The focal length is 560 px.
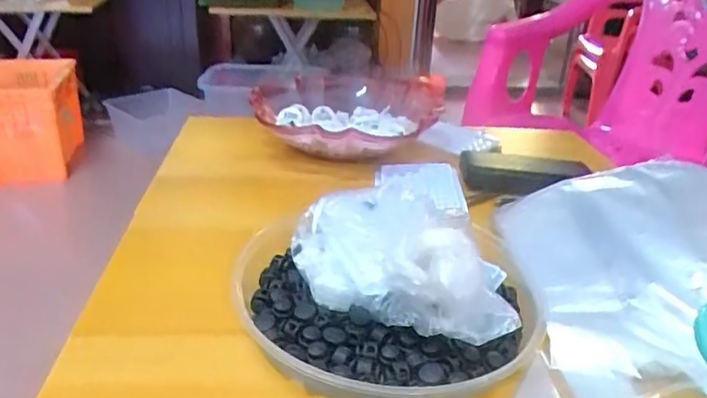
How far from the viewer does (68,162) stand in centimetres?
166.4

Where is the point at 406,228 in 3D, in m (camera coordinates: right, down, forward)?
(0.039, 0.022, 0.414)

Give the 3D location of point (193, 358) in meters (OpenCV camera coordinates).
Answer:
(-0.113, 0.112, 0.394)

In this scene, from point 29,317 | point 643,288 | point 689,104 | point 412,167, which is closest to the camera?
point 643,288

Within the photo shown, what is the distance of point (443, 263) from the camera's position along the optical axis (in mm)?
362

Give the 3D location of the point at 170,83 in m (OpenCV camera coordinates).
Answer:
(-0.706, -0.447, 2.151)

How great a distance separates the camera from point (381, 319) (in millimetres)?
398

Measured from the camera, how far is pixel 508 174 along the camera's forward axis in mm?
671

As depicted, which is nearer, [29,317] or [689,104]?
[689,104]

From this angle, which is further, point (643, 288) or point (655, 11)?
point (655, 11)

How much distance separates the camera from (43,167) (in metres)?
1.55

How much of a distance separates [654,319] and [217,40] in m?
2.01

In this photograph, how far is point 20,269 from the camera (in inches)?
63.67

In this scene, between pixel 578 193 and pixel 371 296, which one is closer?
pixel 371 296

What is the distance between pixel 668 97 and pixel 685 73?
0.06 metres

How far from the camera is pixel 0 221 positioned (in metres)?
1.58

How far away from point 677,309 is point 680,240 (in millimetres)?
76

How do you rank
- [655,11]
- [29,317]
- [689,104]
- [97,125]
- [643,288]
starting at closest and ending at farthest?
[643,288] → [689,104] → [655,11] → [29,317] → [97,125]

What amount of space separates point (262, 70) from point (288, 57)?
0.578 ft

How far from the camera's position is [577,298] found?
45.1 cm

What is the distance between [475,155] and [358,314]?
359mm

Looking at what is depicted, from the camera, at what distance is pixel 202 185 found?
0.67 metres

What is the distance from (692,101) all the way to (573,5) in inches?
14.11
